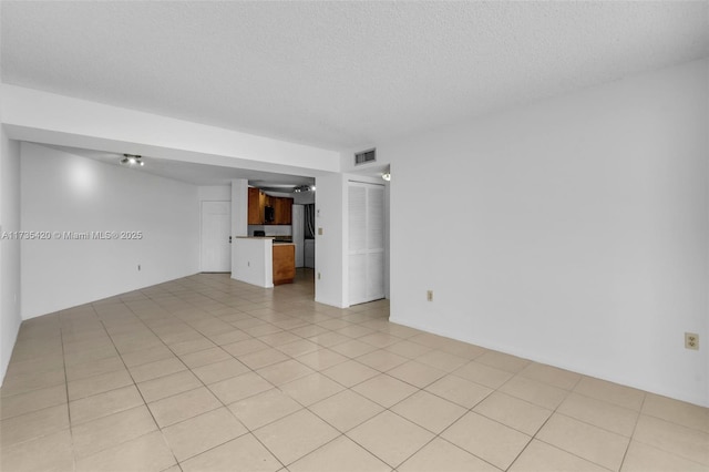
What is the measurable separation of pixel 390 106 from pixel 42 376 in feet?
13.0

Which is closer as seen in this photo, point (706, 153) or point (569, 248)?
point (706, 153)

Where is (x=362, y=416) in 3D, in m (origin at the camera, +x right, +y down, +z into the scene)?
(0.06, 1.24, 2.26)

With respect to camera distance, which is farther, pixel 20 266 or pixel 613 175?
pixel 20 266

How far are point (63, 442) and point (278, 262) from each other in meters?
5.56

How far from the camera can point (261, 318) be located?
473cm

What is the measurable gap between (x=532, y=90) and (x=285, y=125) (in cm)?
251

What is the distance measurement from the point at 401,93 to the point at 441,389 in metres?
2.51

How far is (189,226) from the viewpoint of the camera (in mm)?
8516

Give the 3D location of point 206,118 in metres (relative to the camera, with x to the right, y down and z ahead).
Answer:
(-1.57, -1.25, 3.49)

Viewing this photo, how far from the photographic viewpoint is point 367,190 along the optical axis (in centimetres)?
550

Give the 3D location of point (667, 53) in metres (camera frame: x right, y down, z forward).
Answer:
(2.16, -1.26, 2.27)

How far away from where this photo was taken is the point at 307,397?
8.27ft

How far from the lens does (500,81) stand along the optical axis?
2670 millimetres

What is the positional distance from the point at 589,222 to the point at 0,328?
516cm

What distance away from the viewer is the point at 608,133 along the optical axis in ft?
8.90

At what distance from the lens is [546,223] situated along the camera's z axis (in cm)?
306

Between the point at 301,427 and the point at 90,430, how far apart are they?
136 cm

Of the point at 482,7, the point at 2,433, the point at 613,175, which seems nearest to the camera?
the point at 482,7

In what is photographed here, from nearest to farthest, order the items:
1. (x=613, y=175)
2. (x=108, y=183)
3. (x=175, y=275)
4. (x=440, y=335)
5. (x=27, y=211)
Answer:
(x=613, y=175) < (x=440, y=335) < (x=27, y=211) < (x=108, y=183) < (x=175, y=275)

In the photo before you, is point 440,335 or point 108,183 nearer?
point 440,335

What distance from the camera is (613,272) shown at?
8.90 ft

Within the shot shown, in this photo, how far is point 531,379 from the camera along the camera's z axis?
9.17 ft
